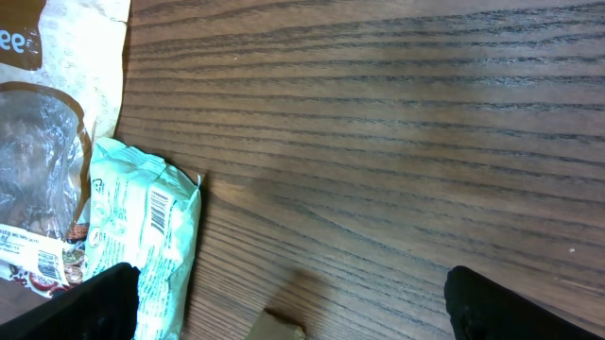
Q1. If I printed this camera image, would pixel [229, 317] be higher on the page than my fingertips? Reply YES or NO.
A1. NO.

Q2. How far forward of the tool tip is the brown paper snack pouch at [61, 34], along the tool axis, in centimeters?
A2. 10.6

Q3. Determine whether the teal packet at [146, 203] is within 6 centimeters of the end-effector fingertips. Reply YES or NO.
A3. NO.

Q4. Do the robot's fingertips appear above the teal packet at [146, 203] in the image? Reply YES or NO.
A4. NO.

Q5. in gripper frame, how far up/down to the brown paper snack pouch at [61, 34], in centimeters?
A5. up 6.9

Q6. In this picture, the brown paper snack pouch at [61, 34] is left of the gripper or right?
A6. left

